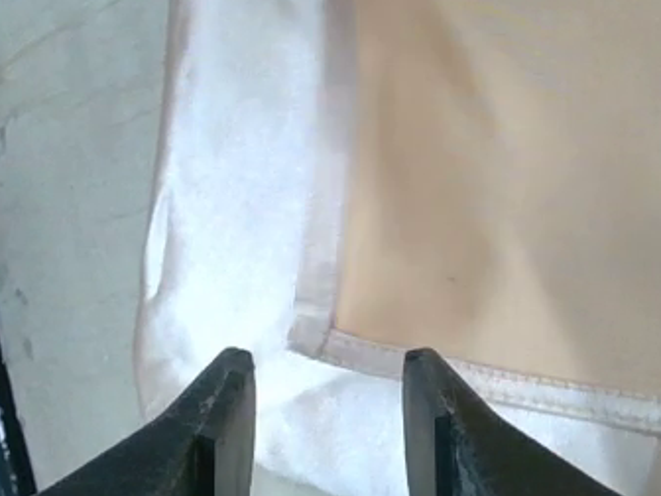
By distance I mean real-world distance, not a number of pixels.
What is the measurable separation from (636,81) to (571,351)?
6.0 cm

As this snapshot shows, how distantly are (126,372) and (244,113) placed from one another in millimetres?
105

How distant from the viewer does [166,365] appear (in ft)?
0.82

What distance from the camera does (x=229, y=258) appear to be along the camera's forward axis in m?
0.24

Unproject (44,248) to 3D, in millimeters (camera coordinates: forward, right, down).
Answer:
(328, -110, 1)

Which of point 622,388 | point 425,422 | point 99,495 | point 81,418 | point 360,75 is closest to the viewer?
point 99,495

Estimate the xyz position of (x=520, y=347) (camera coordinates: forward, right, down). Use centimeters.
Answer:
(19.7, 4.4, 2.3)

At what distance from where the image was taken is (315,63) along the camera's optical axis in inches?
9.37

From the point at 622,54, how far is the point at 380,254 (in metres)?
0.08

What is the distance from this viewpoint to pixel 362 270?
228 millimetres

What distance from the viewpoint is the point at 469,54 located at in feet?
0.69

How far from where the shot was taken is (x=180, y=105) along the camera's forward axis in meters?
0.25

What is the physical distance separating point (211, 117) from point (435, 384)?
0.482 feet

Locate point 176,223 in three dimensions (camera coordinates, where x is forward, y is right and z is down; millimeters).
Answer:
(249, -45, -7)

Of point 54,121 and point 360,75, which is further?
point 54,121

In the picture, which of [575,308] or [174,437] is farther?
[575,308]

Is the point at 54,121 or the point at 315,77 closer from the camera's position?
the point at 315,77

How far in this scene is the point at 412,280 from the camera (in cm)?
21.7

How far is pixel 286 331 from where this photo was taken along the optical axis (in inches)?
9.31

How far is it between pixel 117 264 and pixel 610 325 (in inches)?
6.99

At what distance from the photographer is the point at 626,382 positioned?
0.18 m

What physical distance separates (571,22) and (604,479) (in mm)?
102

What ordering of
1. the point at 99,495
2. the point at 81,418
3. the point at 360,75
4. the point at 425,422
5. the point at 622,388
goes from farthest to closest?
1. the point at 81,418
2. the point at 360,75
3. the point at 622,388
4. the point at 425,422
5. the point at 99,495
